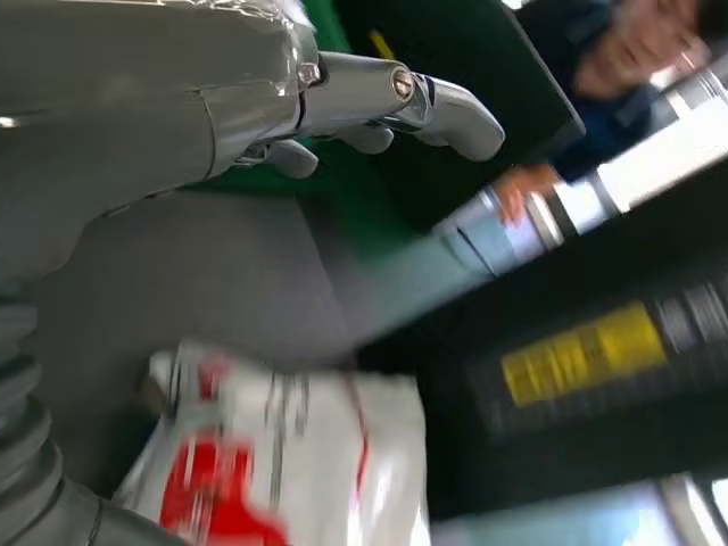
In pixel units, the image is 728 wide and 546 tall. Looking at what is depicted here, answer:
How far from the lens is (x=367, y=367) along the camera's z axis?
1.258 ft

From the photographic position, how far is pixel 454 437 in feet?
1.120

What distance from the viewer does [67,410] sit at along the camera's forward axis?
24.1 cm

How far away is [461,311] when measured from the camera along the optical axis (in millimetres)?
337
